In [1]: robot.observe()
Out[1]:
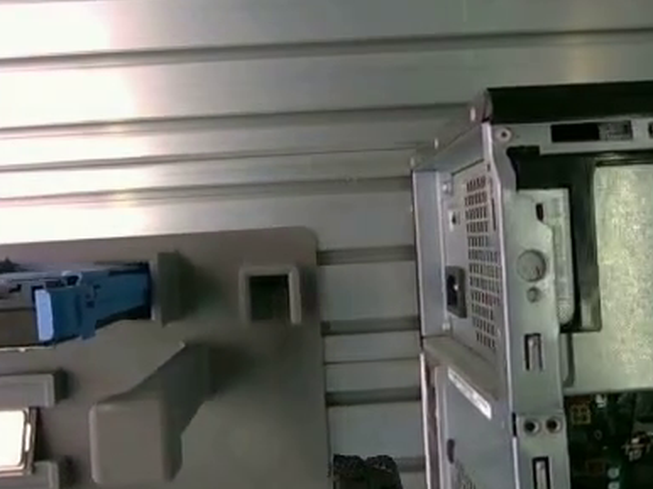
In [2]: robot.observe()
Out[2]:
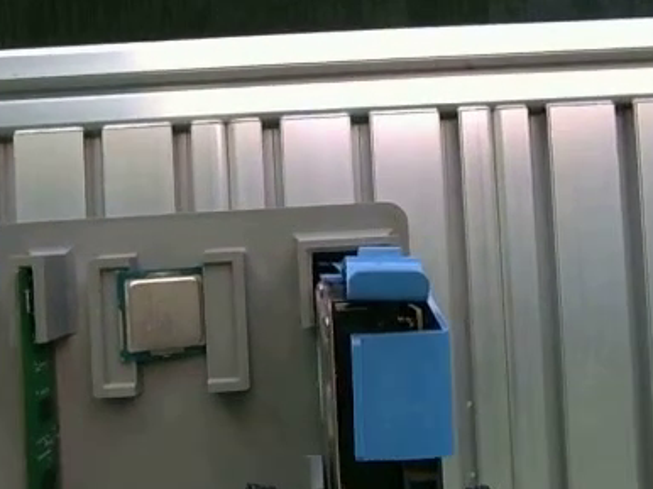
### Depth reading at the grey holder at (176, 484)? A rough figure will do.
286 mm.

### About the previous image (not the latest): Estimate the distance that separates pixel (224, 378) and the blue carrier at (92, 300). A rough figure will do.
139 mm.

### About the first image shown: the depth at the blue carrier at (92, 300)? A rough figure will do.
246 mm.

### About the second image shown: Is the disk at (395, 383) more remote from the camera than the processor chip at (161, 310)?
Nope.

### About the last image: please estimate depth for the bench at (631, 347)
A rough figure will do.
296 mm.

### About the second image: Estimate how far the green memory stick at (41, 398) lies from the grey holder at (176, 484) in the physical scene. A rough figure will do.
67 mm.

